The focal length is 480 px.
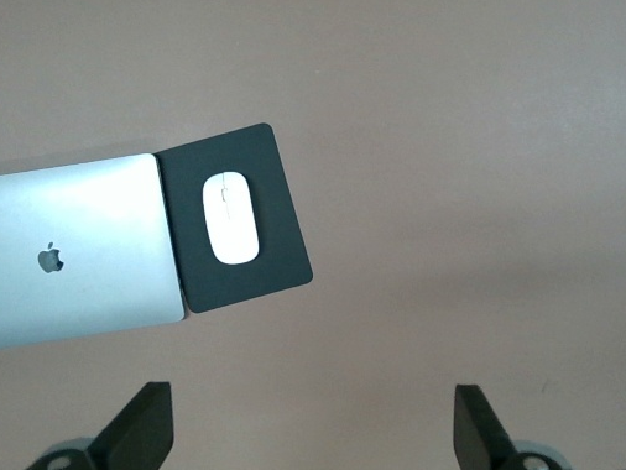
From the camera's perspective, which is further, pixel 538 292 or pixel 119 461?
pixel 538 292

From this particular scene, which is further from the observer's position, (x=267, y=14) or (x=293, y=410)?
(x=293, y=410)

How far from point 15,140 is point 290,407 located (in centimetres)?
47.6

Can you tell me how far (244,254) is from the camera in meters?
0.60

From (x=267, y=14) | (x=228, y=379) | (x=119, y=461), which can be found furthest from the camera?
(x=228, y=379)

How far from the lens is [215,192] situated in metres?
0.59

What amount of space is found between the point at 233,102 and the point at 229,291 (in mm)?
235

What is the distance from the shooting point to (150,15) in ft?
1.92

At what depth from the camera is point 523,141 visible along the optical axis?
58.8cm

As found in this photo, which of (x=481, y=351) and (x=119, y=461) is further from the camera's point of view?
(x=481, y=351)

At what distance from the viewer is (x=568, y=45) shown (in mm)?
575

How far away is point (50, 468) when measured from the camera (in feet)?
0.35

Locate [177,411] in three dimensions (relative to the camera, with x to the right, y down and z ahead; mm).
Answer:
(-174, 228, 632)

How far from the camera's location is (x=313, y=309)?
0.61 metres

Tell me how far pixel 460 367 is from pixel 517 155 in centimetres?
28.4

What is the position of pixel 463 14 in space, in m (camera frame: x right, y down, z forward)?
(0.186, -0.273, 0.575)

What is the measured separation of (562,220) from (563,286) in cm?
8.6

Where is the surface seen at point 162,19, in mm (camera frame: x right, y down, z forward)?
(-181, -261, 584)

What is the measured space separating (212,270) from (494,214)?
1.193ft

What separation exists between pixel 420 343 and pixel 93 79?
1.713 ft

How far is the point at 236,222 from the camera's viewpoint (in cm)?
59.1

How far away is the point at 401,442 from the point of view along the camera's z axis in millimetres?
630

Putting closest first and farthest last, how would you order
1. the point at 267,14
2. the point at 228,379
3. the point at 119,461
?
the point at 119,461 → the point at 267,14 → the point at 228,379
